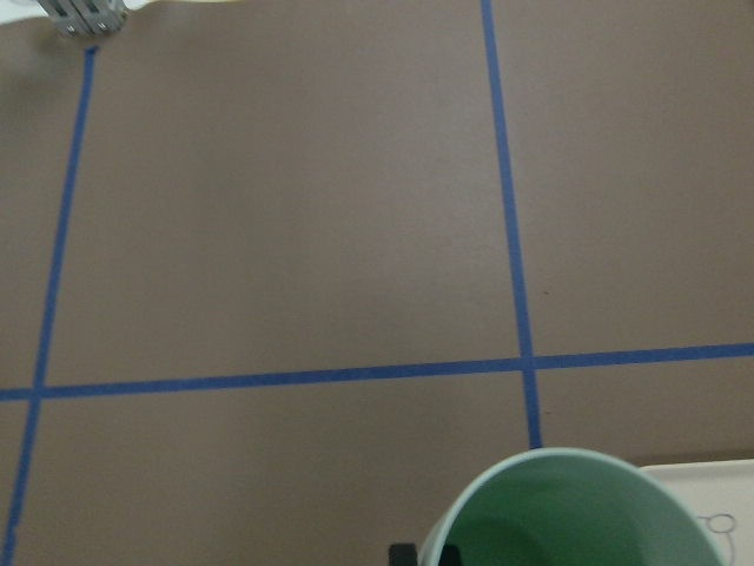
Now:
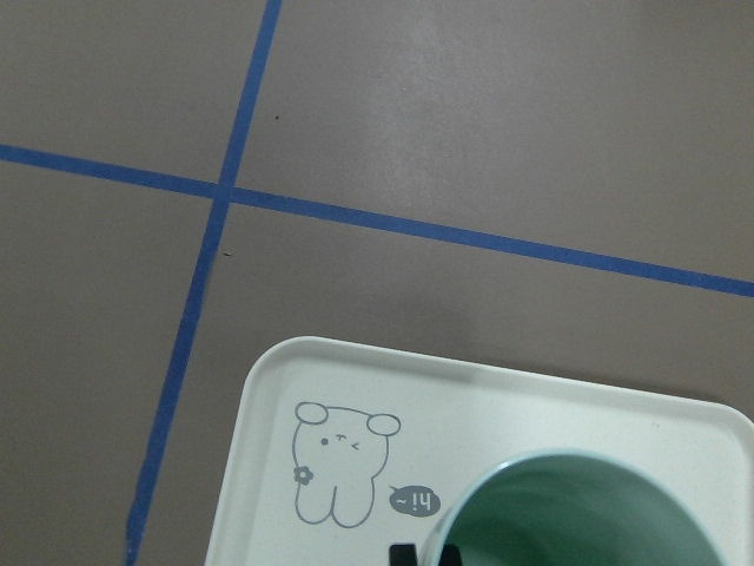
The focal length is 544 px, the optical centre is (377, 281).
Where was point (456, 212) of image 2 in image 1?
[712, 333]
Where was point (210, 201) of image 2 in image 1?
[520, 372]
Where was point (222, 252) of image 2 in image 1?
[543, 411]
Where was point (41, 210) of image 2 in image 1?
[400, 410]
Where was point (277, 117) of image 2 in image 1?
[545, 291]
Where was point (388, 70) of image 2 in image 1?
[615, 230]
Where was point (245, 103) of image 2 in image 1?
[517, 286]
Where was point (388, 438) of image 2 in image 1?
[728, 534]
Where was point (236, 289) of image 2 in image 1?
[565, 438]
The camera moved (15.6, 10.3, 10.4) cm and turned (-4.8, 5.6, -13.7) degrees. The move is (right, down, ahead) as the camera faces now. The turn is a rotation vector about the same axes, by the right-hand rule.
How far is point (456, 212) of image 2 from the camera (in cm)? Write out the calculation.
Same point in image 1: (712, 333)
Lens distortion: small
Without the rotation = (712, 333) rotated by (4.8, -5.6, 13.7) degrees = (625, 353)
Parallax in x = 625 − 456 = 169 px
Pixels from centre = 625 − 377 = 248 px
Depth = (focal length × move right − pixels from centre × move ahead) ÷ parallax = (544 × 15.6 − 248 × 10.4) ÷ 169 = (8486.4 − 2579.2) ÷ 169 = 5907.2 ÷ 169 = 35.0 cm
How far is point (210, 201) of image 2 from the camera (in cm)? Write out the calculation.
Same point in image 1: (520, 372)
Lens distortion: small
Without the rotation = (520, 372) rotated by (4.8, -5.6, 13.7) degrees = (444, 349)
Parallax in x = 444 − 210 = 234 px
Pixels from centre = 444 − 377 = 67 px
Depth = (focal length × move right − pixels from centre × move ahead) ÷ parallax = (544 × 15.6 − 67 × 10.4) ÷ 234 = (8486.4 − 696.8) ÷ 234 = 7789.6 ÷ 234 = 33.3 cm
